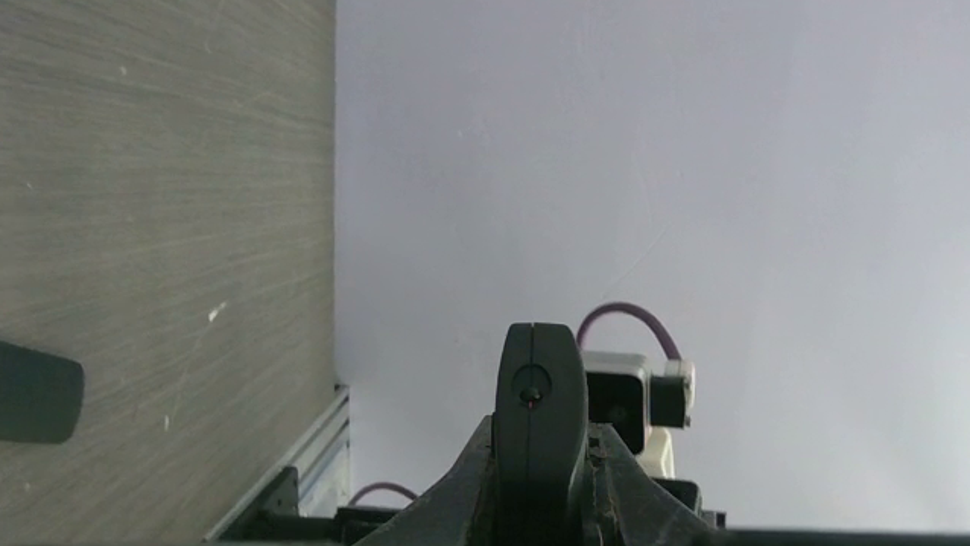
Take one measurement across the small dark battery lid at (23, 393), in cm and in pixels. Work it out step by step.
True size ≈ 3.7 cm
Opposite edges: (14, 440), (32, 350)
Size in the image = √((32 − 14)² + (440 − 350)²) = 92 px
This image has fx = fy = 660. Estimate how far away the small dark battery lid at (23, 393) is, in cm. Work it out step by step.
Distance = focal length × true size / size in the image = 660 × 3.7 / 92 = 26.5 cm
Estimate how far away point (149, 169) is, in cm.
35.5
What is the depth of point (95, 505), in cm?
32.6
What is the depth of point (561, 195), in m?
0.757
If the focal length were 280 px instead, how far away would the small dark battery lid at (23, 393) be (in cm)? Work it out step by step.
Distance = focal length × true size / size in the image = 280 × 3.7 / 92 = 11.3 cm
